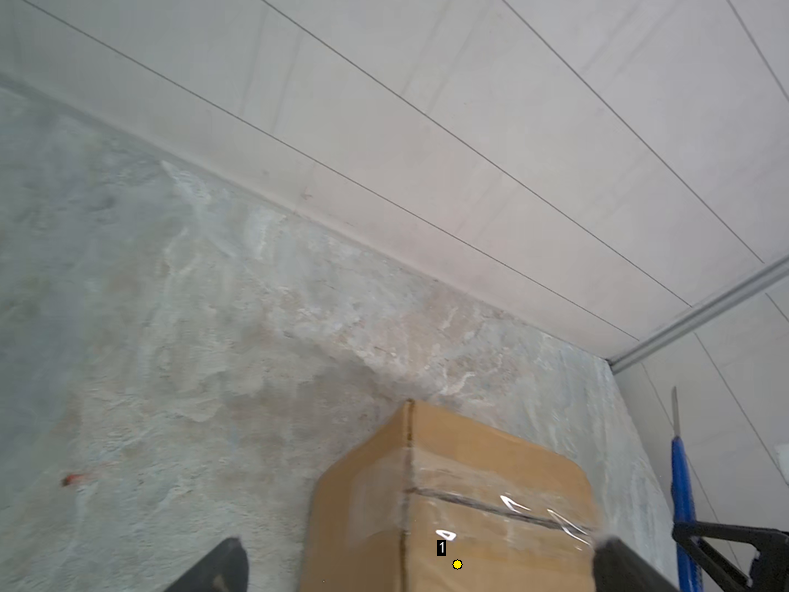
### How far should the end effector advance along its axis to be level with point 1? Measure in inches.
around 2.9 inches

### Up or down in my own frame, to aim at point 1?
down

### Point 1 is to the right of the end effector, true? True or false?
true

